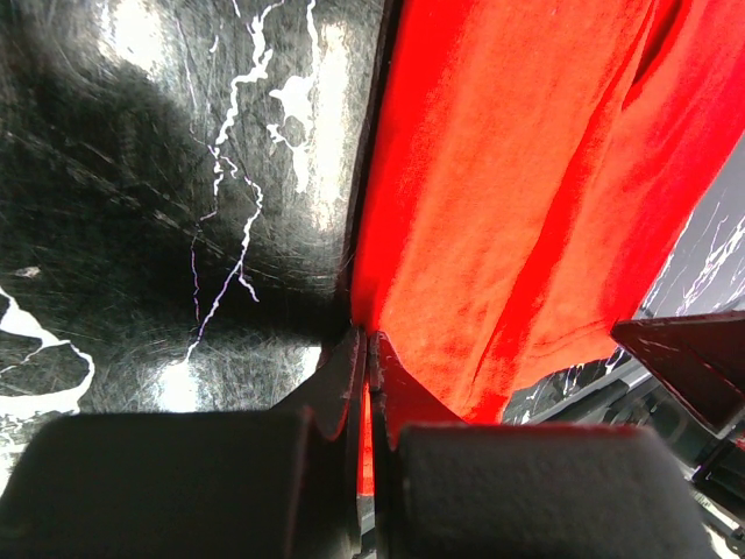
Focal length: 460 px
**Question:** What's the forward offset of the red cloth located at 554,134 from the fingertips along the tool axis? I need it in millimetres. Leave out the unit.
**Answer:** 64

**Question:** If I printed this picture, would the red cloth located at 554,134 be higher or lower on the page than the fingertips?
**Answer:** higher

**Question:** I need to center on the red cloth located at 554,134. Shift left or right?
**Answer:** right

